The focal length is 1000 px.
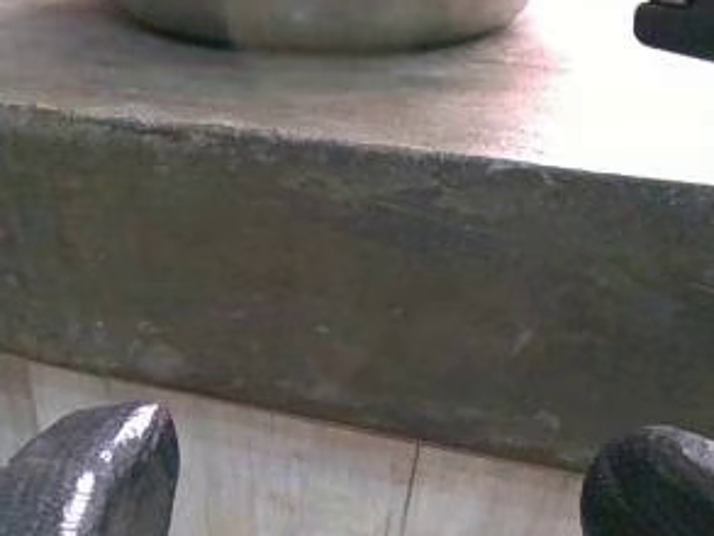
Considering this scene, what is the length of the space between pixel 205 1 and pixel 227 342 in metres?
0.103

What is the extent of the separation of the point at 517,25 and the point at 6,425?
218 mm

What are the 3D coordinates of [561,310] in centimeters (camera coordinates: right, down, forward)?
(4.7, 1.0, 22.8)

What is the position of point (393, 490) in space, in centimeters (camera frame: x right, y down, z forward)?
(1.1, 6.7, 29.5)

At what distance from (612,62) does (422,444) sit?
132 millimetres

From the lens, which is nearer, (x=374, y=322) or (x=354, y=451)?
(x=374, y=322)

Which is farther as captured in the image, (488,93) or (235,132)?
(488,93)

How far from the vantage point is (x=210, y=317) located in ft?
0.851

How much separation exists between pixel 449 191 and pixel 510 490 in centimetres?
10.3

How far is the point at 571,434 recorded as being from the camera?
9.50 inches

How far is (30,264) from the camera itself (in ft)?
0.885

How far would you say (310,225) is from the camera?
239 mm

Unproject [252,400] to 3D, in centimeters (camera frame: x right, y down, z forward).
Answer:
(-2.9, 3.7, 27.1)

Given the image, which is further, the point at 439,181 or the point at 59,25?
the point at 59,25

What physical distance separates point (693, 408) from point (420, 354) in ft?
0.212

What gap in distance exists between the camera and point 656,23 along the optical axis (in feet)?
0.663

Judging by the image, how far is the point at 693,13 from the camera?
19.2 cm

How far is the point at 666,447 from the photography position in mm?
94

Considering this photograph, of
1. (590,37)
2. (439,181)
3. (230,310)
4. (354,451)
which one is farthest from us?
(590,37)

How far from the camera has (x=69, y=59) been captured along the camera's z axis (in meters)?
0.294

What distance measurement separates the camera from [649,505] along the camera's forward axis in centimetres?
9.1

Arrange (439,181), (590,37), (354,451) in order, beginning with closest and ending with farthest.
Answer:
1. (439,181)
2. (354,451)
3. (590,37)

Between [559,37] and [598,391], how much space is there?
144 millimetres
